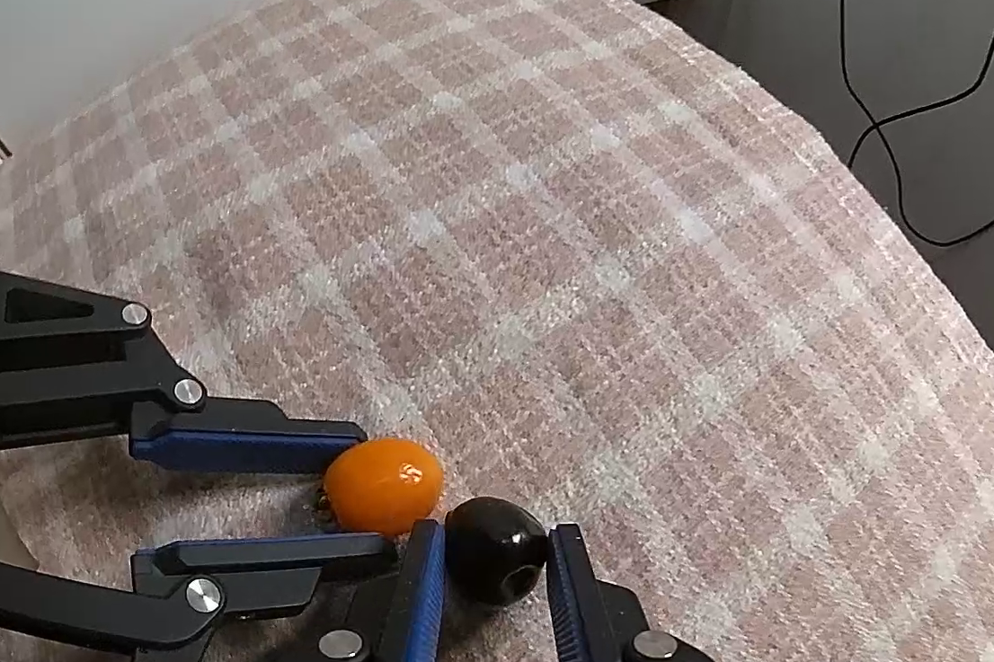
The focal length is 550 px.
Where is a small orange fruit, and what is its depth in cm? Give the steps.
Position in the image: (383, 486)
Edges: (323, 477), (439, 493)
Span in the image = √((439 - 323)² + (493 - 477)²) = 117 px
Physical span ≈ 2.8 cm
Distance = focal length × physical span / span in the image = 550 × 2.8 / 117 = 13.2 cm
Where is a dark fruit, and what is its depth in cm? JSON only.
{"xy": [497, 543], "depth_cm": 11.8}
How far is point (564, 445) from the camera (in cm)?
14.8
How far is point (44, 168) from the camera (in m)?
0.192
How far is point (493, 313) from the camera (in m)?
0.161
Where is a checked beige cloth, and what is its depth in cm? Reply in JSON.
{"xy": [452, 198], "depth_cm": 17.7}
